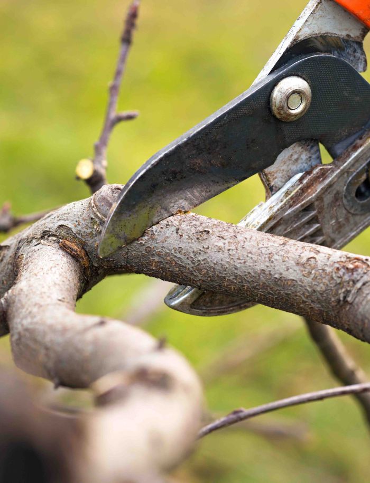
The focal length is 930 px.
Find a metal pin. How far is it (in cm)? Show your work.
Pixel: (290, 98)
Edges: (279, 119), (301, 78)
Span in pixels = √((301 − 279)² + (119 − 78)²) = 47 px
Real span ≈ 1.2 cm
Distance from the camera = focal length × real span ÷ span in pixels = 930 × 1.2 ÷ 47 = 23.7 cm
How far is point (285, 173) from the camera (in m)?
0.250
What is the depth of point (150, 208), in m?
0.237
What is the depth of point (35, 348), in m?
0.213
